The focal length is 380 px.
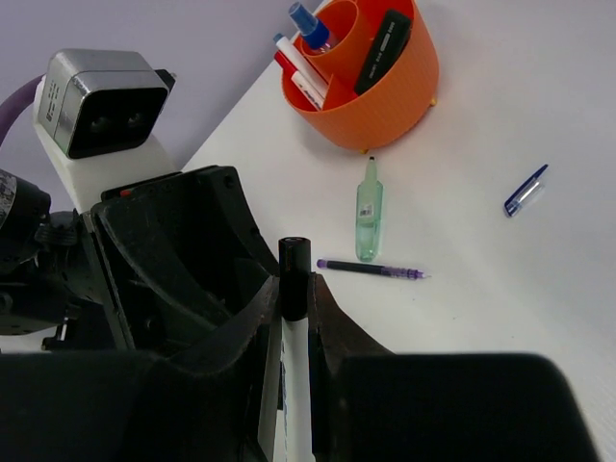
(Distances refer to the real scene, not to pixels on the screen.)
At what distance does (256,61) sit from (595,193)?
508 mm

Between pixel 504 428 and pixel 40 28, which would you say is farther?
pixel 40 28

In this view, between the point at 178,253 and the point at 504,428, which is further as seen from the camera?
the point at 178,253

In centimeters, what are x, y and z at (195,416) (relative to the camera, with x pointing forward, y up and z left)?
(4.9, -2.3, 1.5)

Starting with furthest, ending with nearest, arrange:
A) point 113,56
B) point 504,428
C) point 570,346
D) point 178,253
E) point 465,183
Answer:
1. point 465,183
2. point 570,346
3. point 178,253
4. point 113,56
5. point 504,428

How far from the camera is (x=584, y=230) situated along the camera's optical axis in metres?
0.280

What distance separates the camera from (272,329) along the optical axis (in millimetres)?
101

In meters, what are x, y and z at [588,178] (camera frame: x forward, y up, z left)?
(0.290, 0.043, -0.215)

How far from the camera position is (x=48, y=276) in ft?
0.750

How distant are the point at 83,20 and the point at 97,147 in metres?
0.427

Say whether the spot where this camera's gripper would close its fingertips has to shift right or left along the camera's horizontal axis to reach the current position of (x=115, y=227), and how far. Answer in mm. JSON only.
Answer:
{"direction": "left", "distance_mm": 73}

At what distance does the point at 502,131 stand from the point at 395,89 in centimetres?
10.6

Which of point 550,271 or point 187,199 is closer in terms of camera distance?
point 187,199

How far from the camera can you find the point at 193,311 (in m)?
0.159

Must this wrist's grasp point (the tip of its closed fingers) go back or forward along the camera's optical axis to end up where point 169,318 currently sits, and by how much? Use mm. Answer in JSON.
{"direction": "forward", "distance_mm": 23}

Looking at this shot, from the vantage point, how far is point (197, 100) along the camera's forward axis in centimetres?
60.7

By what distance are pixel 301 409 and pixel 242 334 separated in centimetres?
8.6

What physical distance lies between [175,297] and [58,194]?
1.855 feet

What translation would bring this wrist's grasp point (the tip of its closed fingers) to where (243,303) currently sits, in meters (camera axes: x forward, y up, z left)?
(0.063, -0.020, 0.032)

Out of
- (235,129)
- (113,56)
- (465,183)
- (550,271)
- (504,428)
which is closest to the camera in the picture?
(504,428)

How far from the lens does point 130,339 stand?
0.166m

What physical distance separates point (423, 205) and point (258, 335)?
30.3cm

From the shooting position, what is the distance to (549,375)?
32mm

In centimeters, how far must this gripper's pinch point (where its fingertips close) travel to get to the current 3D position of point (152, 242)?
6.5

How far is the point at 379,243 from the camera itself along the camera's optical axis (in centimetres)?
37.5

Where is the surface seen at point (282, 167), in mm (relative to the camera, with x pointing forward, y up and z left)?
(495, 86, 36)

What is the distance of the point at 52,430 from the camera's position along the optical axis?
1.18 inches
